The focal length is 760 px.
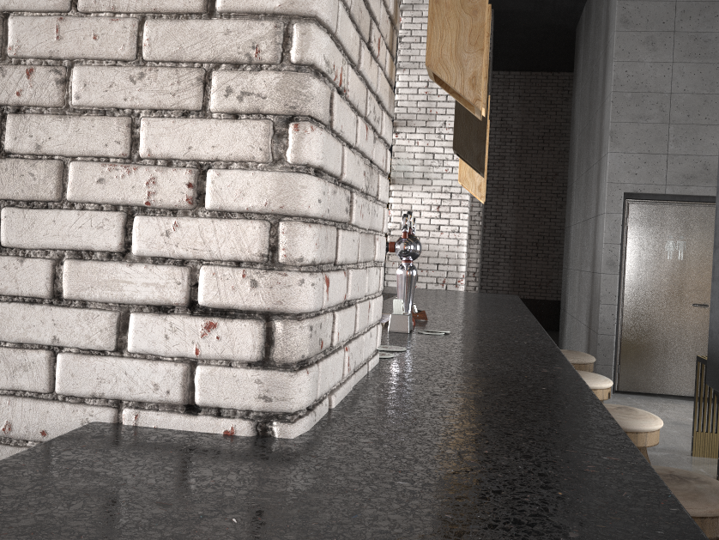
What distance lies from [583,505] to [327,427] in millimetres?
420

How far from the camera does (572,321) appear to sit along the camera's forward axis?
10116mm

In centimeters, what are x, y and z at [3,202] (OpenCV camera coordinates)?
(-52, -10, 112)

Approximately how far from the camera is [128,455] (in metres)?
0.93

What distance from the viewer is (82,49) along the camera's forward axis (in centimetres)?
109

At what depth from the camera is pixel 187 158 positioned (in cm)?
107

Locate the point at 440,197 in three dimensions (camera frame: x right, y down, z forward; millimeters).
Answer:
(859, -772, 8019)

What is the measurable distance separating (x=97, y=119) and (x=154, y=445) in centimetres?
46

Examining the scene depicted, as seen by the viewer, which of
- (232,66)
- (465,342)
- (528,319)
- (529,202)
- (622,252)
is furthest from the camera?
(529,202)

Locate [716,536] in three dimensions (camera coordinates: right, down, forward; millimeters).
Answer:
(867, 647, 1845)

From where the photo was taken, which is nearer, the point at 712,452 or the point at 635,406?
the point at 712,452

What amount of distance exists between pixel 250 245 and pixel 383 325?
5.22 ft

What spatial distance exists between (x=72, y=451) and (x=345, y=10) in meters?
0.76

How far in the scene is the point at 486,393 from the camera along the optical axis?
148 cm

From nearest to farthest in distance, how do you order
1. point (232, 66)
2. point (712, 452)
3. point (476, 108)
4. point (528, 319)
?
point (232, 66), point (476, 108), point (528, 319), point (712, 452)

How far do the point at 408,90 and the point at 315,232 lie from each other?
23.7 ft

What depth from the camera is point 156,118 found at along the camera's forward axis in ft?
3.52

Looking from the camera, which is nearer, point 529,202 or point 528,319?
point 528,319

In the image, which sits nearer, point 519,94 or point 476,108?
point 476,108

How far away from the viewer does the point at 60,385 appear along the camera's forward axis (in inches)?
43.3

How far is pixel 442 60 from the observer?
1.65 m

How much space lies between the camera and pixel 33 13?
1.10 metres

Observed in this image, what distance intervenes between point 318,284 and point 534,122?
14.2 metres
